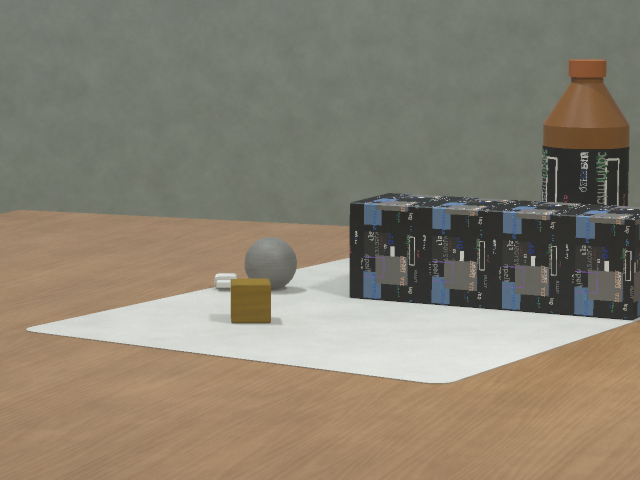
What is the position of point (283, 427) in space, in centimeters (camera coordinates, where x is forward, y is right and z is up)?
(113.1, -2.0, -10.1)

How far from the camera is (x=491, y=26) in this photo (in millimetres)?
4970

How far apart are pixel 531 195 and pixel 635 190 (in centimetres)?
24.7

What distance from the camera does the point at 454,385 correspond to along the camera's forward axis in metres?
1.24

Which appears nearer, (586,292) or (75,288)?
(586,292)

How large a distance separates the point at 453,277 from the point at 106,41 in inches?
140.75

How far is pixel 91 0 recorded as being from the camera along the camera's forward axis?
16.390 ft

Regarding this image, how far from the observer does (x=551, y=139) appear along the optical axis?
65.84 inches

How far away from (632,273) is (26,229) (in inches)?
27.24

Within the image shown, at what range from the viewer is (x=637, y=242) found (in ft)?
4.80

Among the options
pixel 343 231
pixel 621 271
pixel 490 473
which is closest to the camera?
pixel 490 473

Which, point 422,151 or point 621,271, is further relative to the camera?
point 422,151

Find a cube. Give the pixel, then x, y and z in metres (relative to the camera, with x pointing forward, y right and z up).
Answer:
(250, 301), at (1.445, -0.048, -0.042)

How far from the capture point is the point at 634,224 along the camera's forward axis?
1455mm

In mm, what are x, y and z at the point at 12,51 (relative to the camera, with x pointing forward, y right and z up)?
(5018, -732, 449)

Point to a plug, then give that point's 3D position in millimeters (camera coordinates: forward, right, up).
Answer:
(223, 280), at (1594, -73, -31)

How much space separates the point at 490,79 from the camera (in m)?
4.99

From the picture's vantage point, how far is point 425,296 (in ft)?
5.02

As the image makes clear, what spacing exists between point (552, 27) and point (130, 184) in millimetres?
1070
